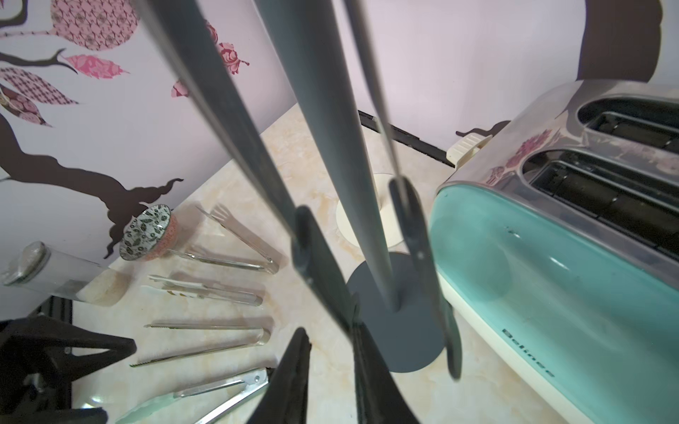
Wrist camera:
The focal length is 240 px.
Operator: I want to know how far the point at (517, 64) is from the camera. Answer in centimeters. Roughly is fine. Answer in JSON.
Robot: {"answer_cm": 29}
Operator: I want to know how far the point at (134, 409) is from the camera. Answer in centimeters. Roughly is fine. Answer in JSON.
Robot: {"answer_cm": 32}
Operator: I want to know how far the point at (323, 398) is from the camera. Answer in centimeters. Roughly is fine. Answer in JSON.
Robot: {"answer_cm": 29}
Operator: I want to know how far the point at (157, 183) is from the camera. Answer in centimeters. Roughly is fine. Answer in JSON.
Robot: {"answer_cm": 59}
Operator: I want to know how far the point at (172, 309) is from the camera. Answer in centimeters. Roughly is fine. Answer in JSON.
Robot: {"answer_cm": 43}
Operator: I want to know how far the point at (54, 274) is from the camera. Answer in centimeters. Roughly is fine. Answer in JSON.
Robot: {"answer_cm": 40}
